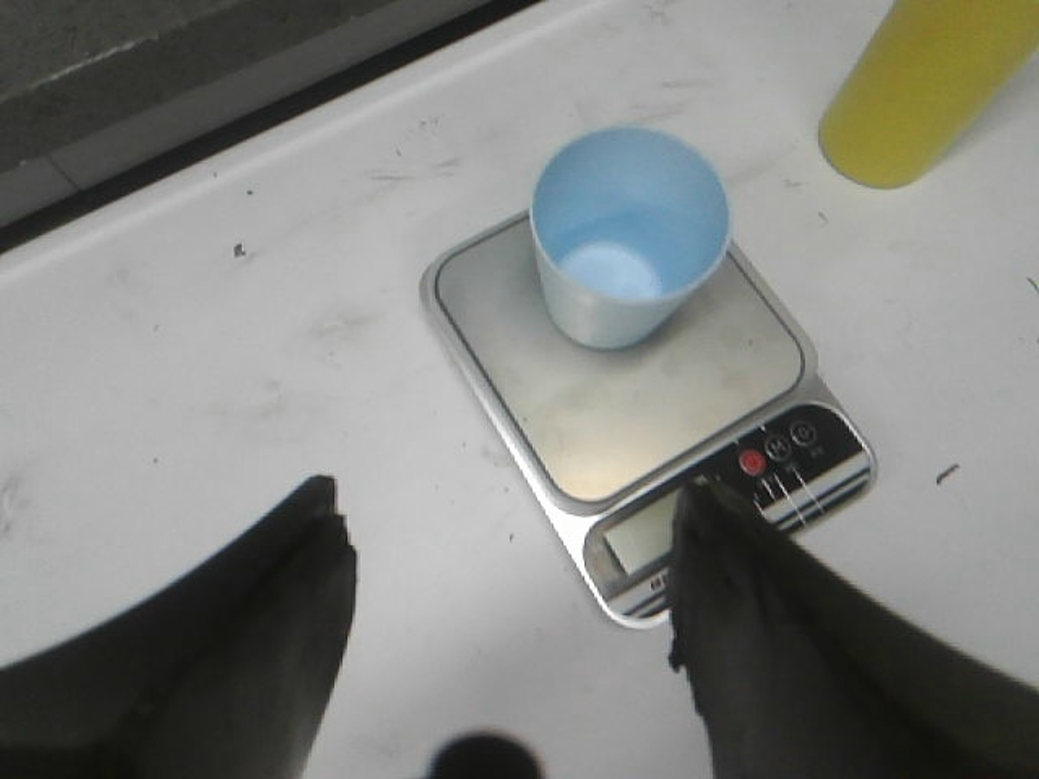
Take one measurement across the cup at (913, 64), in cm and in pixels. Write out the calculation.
Physical size ~ 6.2 cm
Edges: (877, 32), (973, 117)
Apparent size = sqrt((973 - 877)**2 + (117 - 32)**2) = 128 px
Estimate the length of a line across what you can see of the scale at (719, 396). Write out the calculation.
Physical size ~ 14.4 cm
Edges: (516, 459), (779, 305)
Apparent size = sqrt((779 - 516)**2 + (459 - 305)**2) = 305 px
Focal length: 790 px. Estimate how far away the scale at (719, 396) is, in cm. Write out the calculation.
Depth = focal length * physical size / apparent size = 790 * 14.4 / 305 = 37.3 cm
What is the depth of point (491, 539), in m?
0.373
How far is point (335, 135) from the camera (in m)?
0.448
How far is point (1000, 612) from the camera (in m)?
0.365
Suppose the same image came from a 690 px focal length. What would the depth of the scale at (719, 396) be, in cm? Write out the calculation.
Depth = focal length * physical size / apparent size = 690 * 14.4 / 305 = 32.6 cm
